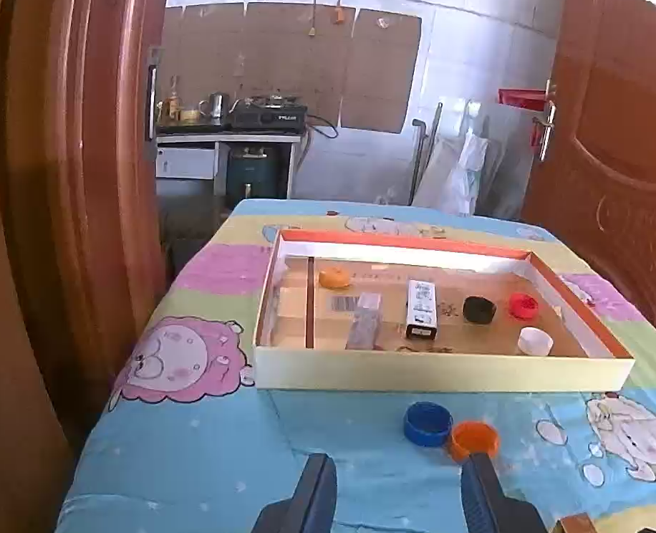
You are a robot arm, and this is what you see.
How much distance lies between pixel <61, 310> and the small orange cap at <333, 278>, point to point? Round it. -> Close to 10 inches.
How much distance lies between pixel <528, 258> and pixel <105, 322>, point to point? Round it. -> Close to 18 inches.
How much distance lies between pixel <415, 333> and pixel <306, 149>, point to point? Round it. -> Close to 77 inches.
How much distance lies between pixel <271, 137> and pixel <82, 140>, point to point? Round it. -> Close to 60 inches.
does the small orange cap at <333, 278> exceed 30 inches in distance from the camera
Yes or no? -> No
